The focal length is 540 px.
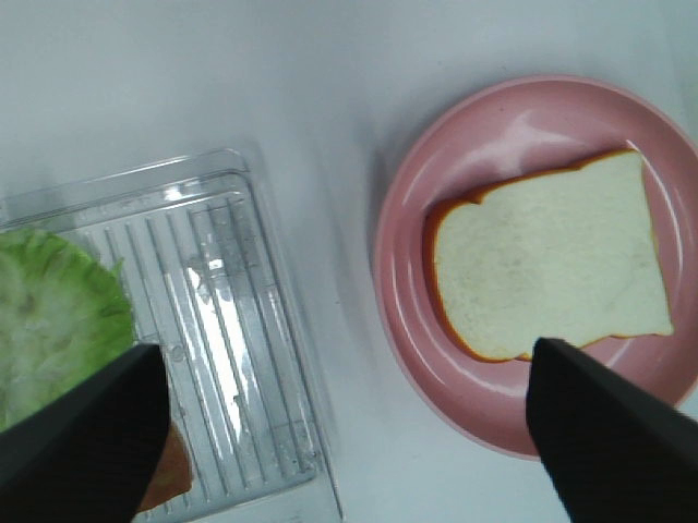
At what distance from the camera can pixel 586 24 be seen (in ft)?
1.07

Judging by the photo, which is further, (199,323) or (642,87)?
(642,87)

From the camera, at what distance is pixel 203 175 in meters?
0.30

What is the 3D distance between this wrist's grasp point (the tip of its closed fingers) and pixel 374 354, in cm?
19.9

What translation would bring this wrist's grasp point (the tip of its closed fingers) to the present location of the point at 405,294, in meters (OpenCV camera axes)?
(0.033, 0.001, 0.185)

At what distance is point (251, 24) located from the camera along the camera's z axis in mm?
299

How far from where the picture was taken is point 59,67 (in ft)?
0.94

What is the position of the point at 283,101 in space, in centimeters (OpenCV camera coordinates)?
(-3.6, -7.6, 30.3)

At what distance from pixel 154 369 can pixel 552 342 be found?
0.08 m

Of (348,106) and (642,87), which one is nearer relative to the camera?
(348,106)

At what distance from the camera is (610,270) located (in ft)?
1.00

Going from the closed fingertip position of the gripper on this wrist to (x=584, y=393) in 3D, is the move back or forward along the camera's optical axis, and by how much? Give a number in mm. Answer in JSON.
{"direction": "back", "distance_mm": 23}

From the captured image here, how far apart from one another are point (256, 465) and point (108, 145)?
7.70 inches

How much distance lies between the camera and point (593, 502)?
95 millimetres

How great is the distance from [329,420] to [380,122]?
0.574 feet

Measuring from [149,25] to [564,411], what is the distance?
0.28m

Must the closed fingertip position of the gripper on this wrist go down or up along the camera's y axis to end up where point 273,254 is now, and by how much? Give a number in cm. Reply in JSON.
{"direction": "up", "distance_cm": 2.2}

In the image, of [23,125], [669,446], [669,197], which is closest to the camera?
[669,446]

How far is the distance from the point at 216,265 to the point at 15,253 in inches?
3.72

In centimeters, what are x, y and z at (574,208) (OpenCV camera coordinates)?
(12.6, -1.6, 30.1)

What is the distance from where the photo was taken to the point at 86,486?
86 millimetres

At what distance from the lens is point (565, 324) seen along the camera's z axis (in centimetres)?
30.2

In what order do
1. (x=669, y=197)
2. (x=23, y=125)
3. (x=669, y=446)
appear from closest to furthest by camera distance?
(x=669, y=446), (x=23, y=125), (x=669, y=197)

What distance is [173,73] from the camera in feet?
0.96

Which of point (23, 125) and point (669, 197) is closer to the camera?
point (23, 125)

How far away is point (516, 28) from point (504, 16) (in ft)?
0.03

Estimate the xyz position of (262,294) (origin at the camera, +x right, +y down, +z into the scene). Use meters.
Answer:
(-0.048, 0.032, 0.304)
